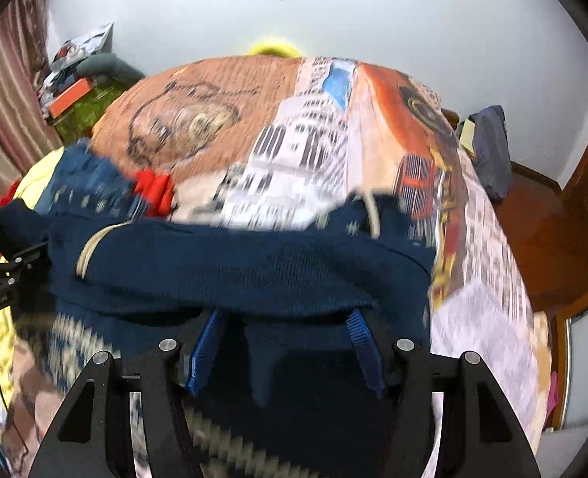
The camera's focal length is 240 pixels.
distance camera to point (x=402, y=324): 0.112 m
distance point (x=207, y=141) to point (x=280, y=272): 0.342 m
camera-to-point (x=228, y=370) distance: 0.105 m
